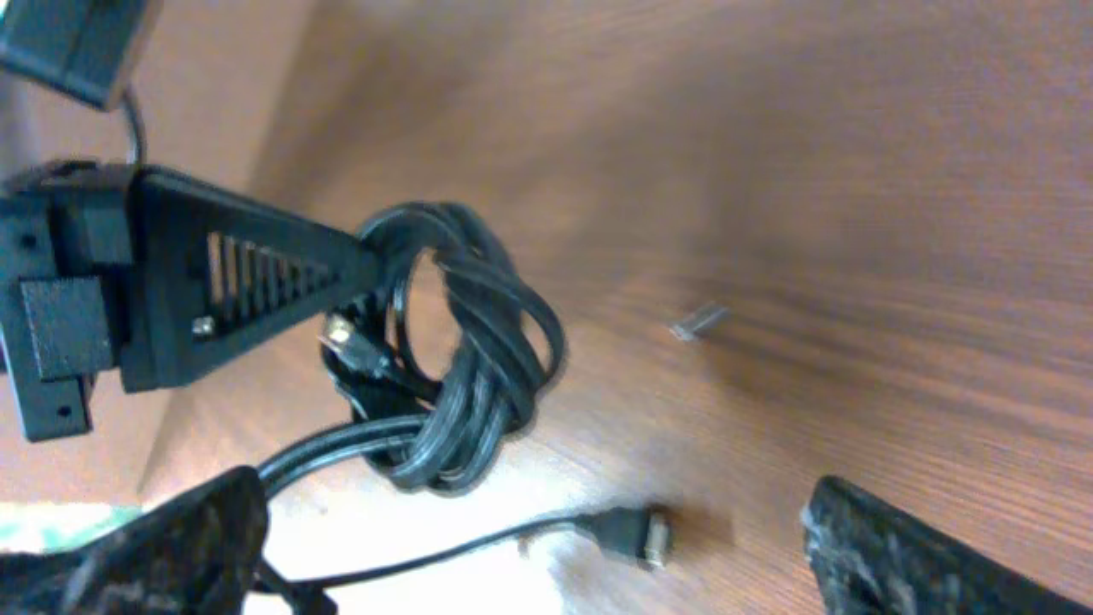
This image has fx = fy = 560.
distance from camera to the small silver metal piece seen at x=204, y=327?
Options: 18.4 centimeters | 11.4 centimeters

18.4 centimeters

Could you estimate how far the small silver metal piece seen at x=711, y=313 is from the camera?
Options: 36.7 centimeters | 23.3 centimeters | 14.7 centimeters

23.3 centimeters

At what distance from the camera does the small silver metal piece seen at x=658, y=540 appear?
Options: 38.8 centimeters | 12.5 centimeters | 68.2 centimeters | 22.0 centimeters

22.0 centimeters

